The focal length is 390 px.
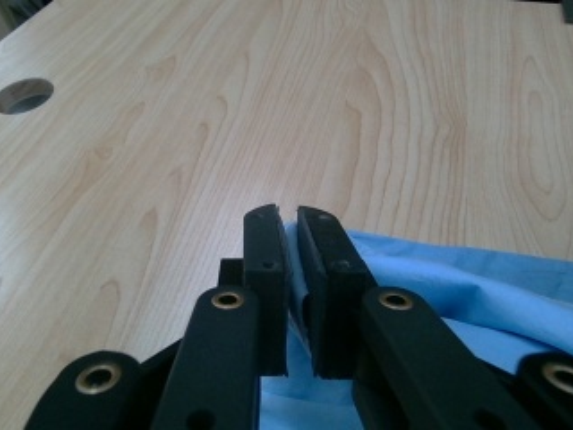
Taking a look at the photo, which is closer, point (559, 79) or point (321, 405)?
point (321, 405)

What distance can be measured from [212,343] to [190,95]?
0.274 meters

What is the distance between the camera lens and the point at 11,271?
204 millimetres

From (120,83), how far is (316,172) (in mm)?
188

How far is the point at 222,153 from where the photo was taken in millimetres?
263

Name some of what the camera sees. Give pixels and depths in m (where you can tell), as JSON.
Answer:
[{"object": "table", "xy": [142, 135], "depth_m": 0.274}, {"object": "blue shirt", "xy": [500, 296]}]

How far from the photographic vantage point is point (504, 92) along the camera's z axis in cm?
30.4

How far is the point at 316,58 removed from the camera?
0.333 metres

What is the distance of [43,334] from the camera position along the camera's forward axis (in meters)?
0.183

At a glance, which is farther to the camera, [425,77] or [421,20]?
[421,20]

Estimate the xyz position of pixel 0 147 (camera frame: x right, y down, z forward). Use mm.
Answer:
(-209, -49, 266)

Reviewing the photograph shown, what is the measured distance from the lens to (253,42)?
1.148 feet

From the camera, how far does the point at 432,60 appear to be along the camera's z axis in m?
0.330

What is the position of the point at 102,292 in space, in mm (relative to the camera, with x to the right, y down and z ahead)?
(-97, 41, 197)

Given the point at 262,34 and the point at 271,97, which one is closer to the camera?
the point at 271,97

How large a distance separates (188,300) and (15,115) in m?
0.226

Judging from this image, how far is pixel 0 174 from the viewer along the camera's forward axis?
0.250 m

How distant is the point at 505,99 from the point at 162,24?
0.310m
